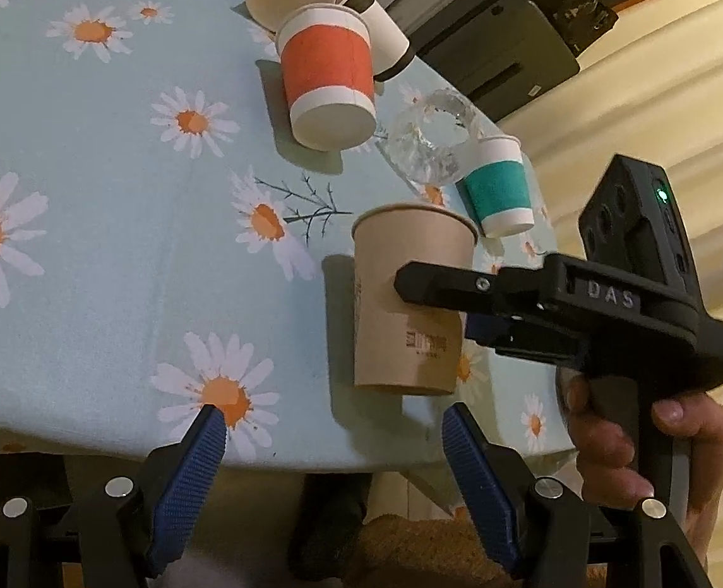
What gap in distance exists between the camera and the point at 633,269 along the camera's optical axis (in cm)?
16.2

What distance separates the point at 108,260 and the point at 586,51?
150.1 centimetres

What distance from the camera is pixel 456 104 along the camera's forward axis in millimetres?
320

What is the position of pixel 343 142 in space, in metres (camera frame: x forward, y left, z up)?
(0.248, 0.011, 0.102)

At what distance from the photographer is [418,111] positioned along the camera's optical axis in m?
0.324

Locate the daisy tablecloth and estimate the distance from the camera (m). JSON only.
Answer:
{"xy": [81, 204], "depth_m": 0.139}

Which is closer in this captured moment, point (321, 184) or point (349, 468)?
point (349, 468)

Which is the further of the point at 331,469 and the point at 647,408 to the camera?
the point at 331,469

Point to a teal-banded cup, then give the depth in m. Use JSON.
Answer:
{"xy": [498, 192], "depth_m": 0.356}

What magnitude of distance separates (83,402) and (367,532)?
46.8 cm

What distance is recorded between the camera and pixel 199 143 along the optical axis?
19.4 cm

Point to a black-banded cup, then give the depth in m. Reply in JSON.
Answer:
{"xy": [386, 35], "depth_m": 0.301}

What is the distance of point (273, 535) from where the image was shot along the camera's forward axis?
1.749 ft

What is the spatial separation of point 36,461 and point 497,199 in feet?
1.983

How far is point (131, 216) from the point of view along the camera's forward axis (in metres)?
0.155

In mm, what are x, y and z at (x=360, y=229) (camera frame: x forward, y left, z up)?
(199, 0, 33)

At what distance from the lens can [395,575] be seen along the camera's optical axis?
0.385m

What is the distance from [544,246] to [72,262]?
0.563 m

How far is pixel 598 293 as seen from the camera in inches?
4.85

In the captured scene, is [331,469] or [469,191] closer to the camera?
[331,469]

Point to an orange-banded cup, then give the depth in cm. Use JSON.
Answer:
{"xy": [328, 78], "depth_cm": 21.2}

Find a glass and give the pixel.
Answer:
(435, 141)
